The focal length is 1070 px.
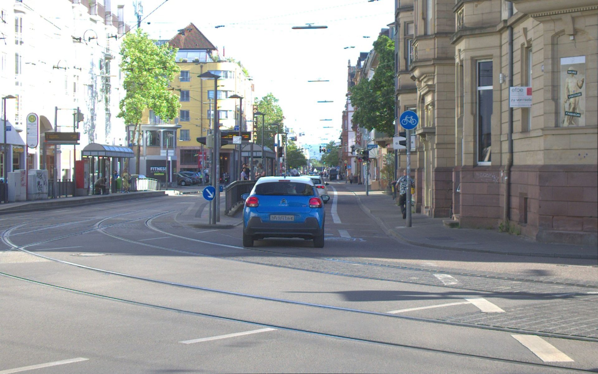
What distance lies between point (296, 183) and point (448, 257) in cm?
347

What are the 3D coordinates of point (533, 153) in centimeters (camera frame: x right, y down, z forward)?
(583, -73, 2635)

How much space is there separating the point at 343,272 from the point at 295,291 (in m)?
2.43

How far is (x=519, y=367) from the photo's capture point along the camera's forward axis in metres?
9.24

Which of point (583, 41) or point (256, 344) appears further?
point (583, 41)

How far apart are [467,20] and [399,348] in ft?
73.2

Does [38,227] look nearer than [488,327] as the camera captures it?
No

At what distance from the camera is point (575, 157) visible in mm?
23169

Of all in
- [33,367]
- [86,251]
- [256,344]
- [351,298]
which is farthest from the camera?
[86,251]

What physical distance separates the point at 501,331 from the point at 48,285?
7034mm

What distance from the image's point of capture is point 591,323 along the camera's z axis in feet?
38.2

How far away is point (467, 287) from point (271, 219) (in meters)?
6.89

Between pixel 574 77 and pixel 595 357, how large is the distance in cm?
1428

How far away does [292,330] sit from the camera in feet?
37.3

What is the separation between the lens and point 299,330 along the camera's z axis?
445 inches

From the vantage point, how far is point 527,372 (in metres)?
9.11

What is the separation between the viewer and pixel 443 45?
124 ft

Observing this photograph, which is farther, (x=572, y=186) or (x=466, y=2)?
(x=466, y=2)

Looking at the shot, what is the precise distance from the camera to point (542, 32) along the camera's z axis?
83.0 feet

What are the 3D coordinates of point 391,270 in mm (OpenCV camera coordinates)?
(1555, 1417, 17498)

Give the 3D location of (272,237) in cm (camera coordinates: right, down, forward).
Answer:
(-50, 112, 2210)

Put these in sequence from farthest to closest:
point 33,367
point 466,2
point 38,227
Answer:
point 466,2
point 38,227
point 33,367

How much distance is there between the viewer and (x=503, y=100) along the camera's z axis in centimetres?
2903
